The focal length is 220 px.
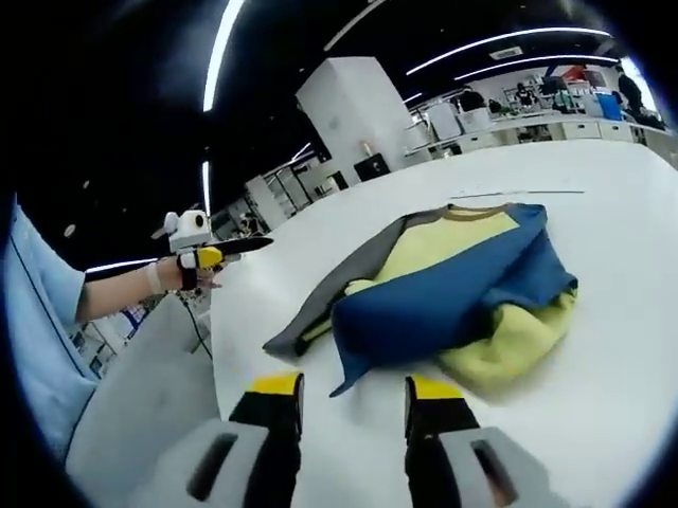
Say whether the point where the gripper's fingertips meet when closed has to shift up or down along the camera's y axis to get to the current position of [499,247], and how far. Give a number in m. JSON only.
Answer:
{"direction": "up", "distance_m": 0.076}

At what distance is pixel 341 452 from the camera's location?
0.12 m

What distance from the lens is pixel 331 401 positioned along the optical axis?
0.17m

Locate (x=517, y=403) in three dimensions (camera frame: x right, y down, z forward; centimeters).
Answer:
(10.5, 8.3, 9.4)

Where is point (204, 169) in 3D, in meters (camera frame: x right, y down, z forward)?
(-2.943, -2.068, 3.439)

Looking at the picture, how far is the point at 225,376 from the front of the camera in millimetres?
279

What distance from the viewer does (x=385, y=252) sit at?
1.109ft

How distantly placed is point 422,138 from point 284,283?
243.9 centimetres

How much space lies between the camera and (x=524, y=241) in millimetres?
157

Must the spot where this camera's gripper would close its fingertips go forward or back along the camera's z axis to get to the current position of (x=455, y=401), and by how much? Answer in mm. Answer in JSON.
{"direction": "back", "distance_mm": 55}

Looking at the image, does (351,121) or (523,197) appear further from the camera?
(351,121)

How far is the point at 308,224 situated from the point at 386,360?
0.91 meters

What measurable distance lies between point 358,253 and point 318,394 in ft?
0.80

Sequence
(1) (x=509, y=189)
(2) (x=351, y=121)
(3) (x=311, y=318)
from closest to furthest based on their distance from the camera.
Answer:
(3) (x=311, y=318) → (1) (x=509, y=189) → (2) (x=351, y=121)

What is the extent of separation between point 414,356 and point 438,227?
0.823 ft

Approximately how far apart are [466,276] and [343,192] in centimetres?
145.3

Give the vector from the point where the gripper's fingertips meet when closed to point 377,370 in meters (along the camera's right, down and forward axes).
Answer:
(0.011, 0.030, 0.052)

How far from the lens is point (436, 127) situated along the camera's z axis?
187.3 cm

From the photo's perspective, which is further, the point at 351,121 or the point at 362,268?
the point at 351,121

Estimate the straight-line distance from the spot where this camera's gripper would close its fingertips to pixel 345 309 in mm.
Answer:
42

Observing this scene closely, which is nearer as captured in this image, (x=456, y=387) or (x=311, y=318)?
(x=456, y=387)

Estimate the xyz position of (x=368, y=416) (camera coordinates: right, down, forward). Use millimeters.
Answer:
(13, 110, 145)

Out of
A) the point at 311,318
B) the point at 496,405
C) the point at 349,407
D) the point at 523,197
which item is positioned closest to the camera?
the point at 496,405

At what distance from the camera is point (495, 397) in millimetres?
107

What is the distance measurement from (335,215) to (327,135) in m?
2.73

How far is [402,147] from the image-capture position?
256.5cm

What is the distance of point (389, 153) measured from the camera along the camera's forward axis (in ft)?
8.11
